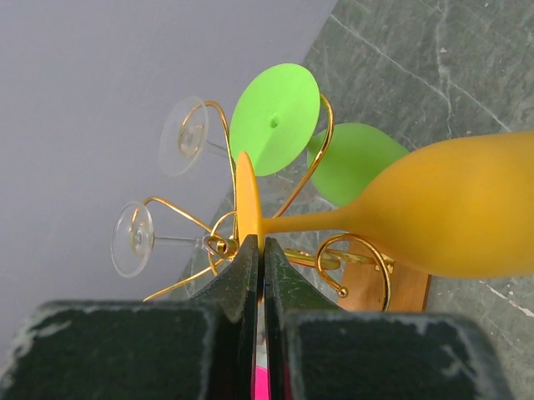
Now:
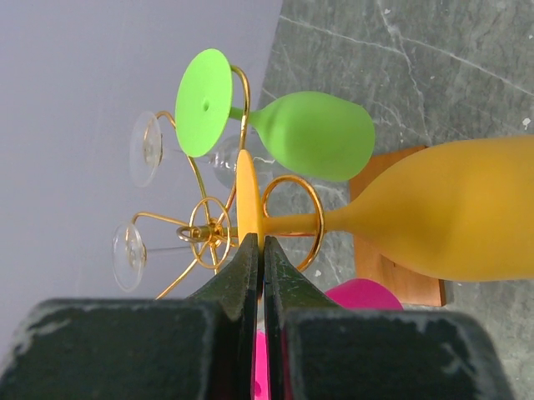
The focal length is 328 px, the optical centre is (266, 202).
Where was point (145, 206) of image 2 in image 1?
[142, 171]
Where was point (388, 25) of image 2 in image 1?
[440, 64]
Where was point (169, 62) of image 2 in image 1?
[209, 31]
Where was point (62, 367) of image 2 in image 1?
on the gripper
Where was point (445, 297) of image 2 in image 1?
hidden
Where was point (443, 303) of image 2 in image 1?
hidden
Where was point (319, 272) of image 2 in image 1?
hidden
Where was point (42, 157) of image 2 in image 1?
[49, 94]
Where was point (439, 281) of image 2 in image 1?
hidden
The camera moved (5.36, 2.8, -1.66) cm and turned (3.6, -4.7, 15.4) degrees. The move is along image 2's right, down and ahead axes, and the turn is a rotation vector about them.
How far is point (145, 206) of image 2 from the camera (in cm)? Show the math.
Match in image 1: (142, 171)
Lens distortion: small
Corrected for the turn = (142, 171) rotated by (-3.6, 4.7, -15.4) degrees = (171, 222)
Parallax in x = 171 - 145 = 26 px
Pixels from centre = 171 - 266 = -95 px
Depth = (focal length * move right - pixels from centre * move ahead) / parallax = (328 * 5.36 - (-95) * (-1.66)) / 26 = (1758.08 - 157.7) / 26 = 1600.38 / 26 = 61.6 cm
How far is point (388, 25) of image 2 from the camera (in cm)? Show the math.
Match in image 1: (440, 64)
Lens distortion: small
Corrected for the turn = (440, 64) rotated by (-3.6, 4.7, -15.4) degrees = (428, 37)
Parallax in x = 428 - 388 = 40 px
Pixels from centre = 428 - 266 = 162 px
Depth = (focal length * move right - pixels from centre * move ahead) / parallax = (328 * 5.36 - 162 * (-1.66)) / 40 = (1758.08 - (-268.92)) / 40 = 2027 / 40 = 50.7 cm
